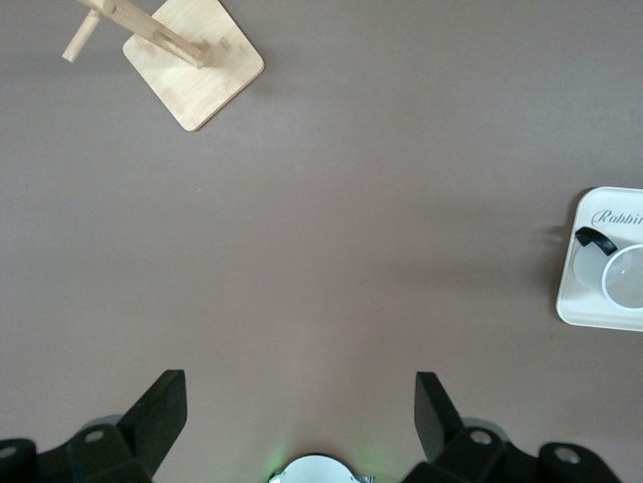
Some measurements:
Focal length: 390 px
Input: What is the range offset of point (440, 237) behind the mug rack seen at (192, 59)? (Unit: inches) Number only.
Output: 3.5
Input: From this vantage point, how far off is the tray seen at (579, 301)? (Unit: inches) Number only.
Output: 24.3
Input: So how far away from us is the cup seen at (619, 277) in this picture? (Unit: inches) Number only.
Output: 23.8
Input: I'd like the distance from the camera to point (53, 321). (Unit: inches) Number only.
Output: 28.0
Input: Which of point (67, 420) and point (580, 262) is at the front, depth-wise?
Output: point (580, 262)
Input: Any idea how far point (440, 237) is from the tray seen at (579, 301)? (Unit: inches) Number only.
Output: 9.6
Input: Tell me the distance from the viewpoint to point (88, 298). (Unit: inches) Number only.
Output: 27.3
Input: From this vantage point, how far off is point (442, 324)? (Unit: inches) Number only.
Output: 25.6
